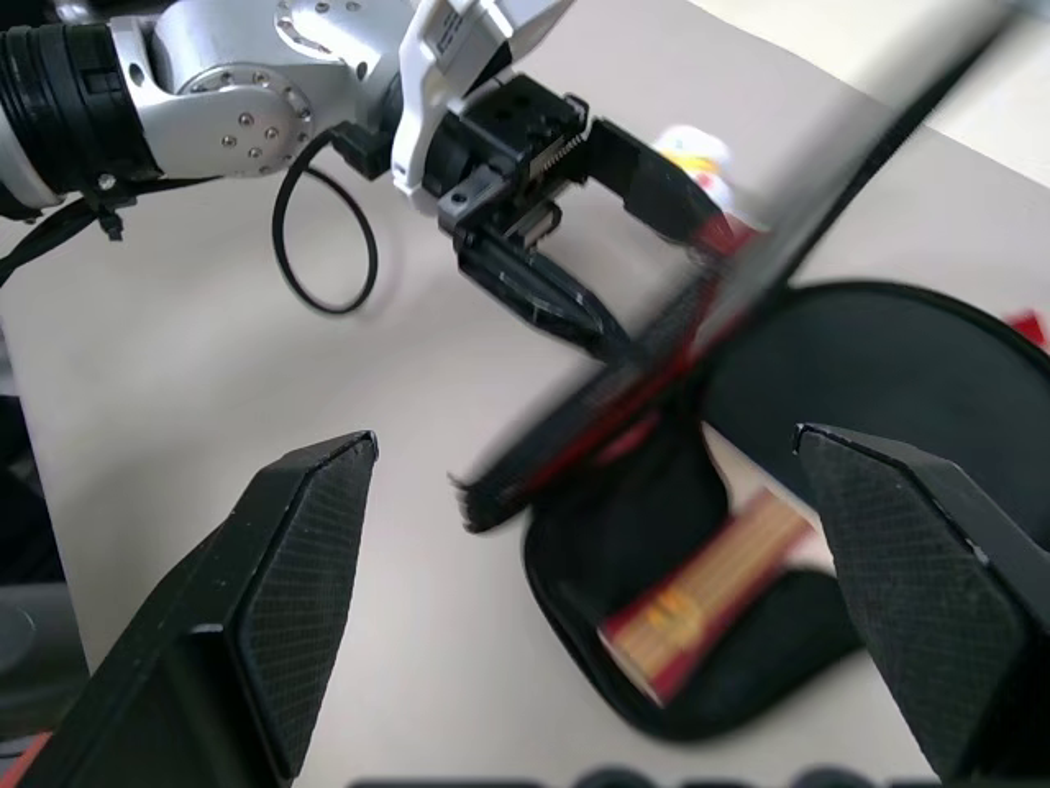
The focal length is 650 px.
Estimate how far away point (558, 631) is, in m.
0.263
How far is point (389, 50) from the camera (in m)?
0.246
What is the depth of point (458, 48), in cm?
22.2
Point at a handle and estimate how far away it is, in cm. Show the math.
Location: (722, 580)
Edges: (625, 673), (794, 504)
Span in the image = √((794 − 625)² + (673 − 504)²) = 239 px
True span ≈ 10.1 cm
Distance = focal length × true span ÷ span in the image = 650 × 10.1 ÷ 239 = 27.5 cm
